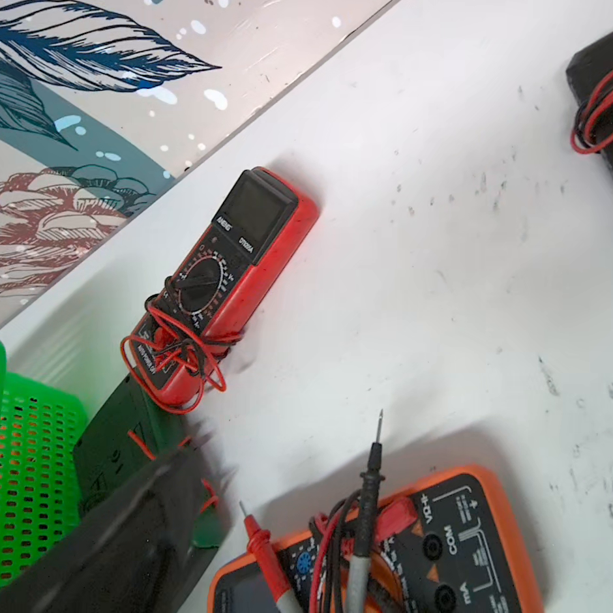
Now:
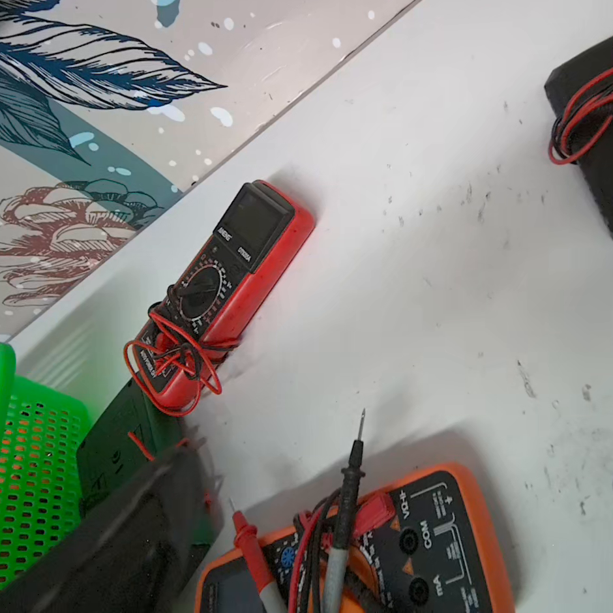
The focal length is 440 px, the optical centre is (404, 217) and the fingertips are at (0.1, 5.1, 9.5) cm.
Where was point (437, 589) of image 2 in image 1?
[465, 597]
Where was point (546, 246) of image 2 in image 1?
[567, 238]
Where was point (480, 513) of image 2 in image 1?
[505, 517]
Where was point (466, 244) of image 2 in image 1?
[481, 235]
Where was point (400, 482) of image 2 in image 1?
[421, 485]
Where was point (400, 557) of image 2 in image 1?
[423, 564]
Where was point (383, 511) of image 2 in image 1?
[404, 516]
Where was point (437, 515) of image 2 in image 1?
[462, 520]
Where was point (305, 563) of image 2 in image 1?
[323, 570]
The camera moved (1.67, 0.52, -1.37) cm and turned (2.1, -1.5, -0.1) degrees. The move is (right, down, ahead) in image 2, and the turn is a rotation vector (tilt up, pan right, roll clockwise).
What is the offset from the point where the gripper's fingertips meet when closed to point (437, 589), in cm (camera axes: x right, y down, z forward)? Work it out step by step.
In image 1: (465, 597)
Lens distortion: small
Corrected for the turn = (465, 597) rotated by (-2.1, 1.5, 0.1) degrees = (478, 628)
Shift in x = 478 − 437 = 41 px
Pixels from centre = 478 − 404 = 74 px
Depth = (focal length × move right − pixels from centre × move ahead) ÷ shift = (440 × 1.67 − 74 × (-1.37)) ÷ 41 = (734.8 − (-101.38)) ÷ 41 = 836.18 ÷ 41 = 20.4 cm
Right of the camera ≈ 1.5 cm
Down from the camera ≈ 16.2 cm
From the fingertips = (right, down, depth) − fingertips = (1.5, 16.2, 20.4) − (0.1, 5.1, 9.5) = (1.4, 11.1, 10.9) cm
If I closed now, would that point be between the fingertips? no
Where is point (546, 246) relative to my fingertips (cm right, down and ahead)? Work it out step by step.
In image 1: (567, 238)
Lens distortion: small
Corrected for the turn = (567, 238) rotated by (-2.1, 1.5, 0.1) degrees = (581, 255)
Shift in x = 581 − 546 = 35 px
Pixels from centre = 581 − 404 = 177 px
Depth = (focal length × move right − pixels from centre × move ahead) ÷ shift = (440 × 1.67 − 177 × (-1.37)) ÷ 35 = (734.8 − (-242.49)) ÷ 35 = 977.29 ÷ 35 = 27.9 cm
Right of the camera = (x − centre x) × depth ÷ focal length = (546 − 404) × 27.9 ÷ 440 = 9.0 cm
Down from the camera = (y − centre y) × depth ÷ focal length = (246 − 217) × 27.9 ÷ 440 = 1.8 cm
From the fingertips = (right, down, depth) − fingertips = (9.0, 1.8, 27.9) − (0.1, 5.1, 9.5) = (8.9, -3.3, 18.4) cm
If I closed now, would that point be between the fingertips? no
